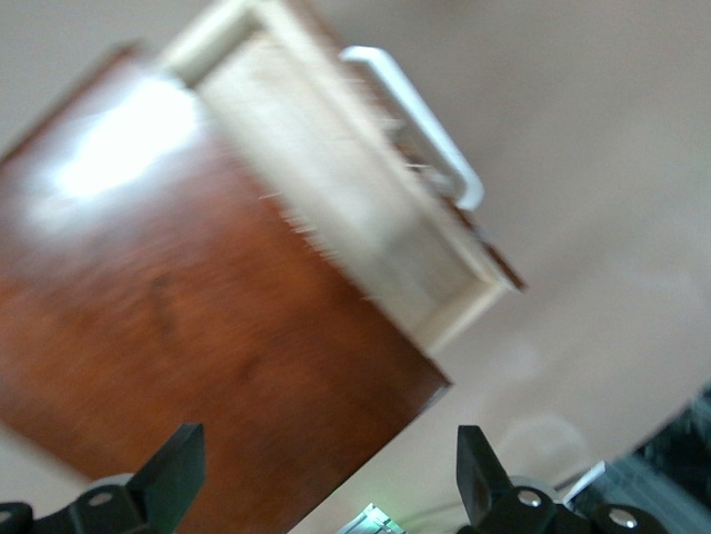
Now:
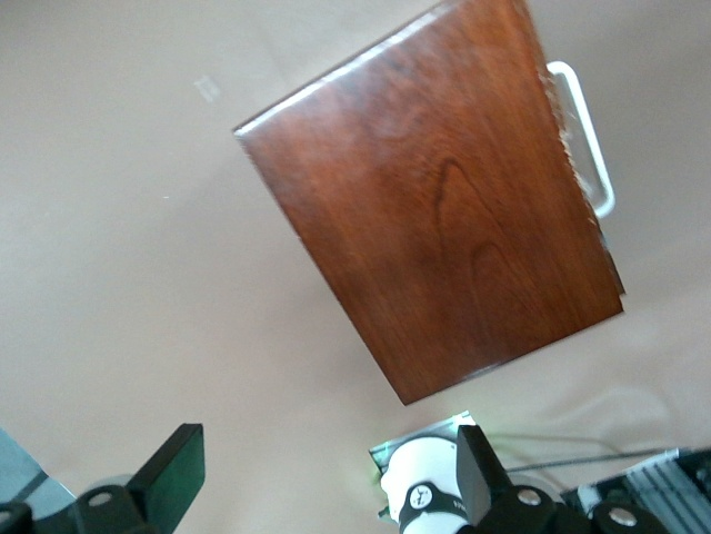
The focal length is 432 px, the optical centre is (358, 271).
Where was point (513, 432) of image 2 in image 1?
[430, 507]
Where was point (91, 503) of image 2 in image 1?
on the gripper
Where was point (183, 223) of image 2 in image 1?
out of view
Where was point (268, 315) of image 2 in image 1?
hidden
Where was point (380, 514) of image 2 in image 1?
out of view
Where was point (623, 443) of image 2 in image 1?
[548, 477]
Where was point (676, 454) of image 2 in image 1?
[602, 468]
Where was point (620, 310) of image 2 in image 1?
[446, 384]
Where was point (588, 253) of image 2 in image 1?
[380, 333]
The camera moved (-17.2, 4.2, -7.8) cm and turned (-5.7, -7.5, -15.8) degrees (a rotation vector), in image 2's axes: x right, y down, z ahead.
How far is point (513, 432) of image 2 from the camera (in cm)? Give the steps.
Match in image 1: (430, 507)
Lens distortion: small
Corrected for the turn = (430, 507) rotated by (5.7, 7.5, 15.8) degrees = (424, 476)
Parallax in x = 424 - 513 = -89 px
Pixels from centre = 424 - 358 = 66 px
Depth = (focal length × move right - pixels from centre × move ahead) / parallax = (432 × (-17.2) - 66 × (-7.8)) / (-89) = (-7430.4 - (-514.8)) / (-89) = -6915.6 / (-89) = 77.7 cm
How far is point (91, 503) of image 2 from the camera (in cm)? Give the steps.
Match in image 1: it moves with the camera, so can't triangulate
Depth by eye ≈ 10.3 cm
